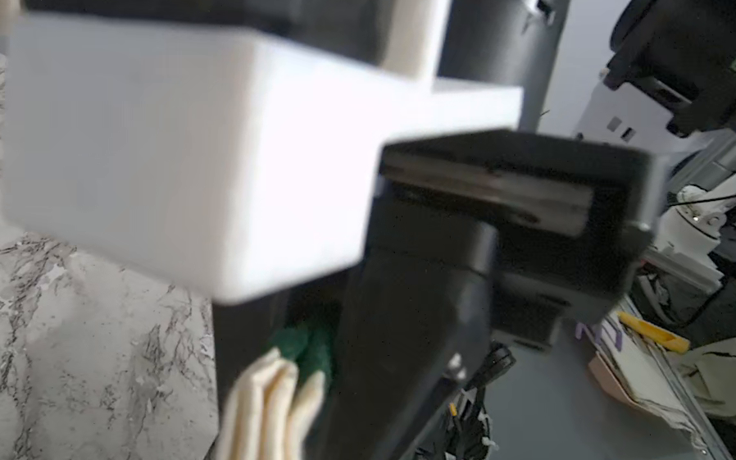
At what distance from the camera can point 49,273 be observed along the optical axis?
17.31 inches

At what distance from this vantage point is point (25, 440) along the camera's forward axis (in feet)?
1.115

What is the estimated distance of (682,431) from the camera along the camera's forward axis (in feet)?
3.004

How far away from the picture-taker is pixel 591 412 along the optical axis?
83.0 centimetres

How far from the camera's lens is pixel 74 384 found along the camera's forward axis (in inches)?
15.29

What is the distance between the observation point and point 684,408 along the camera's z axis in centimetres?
98.5

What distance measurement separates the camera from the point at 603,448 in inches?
30.91

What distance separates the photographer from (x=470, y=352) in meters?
0.111
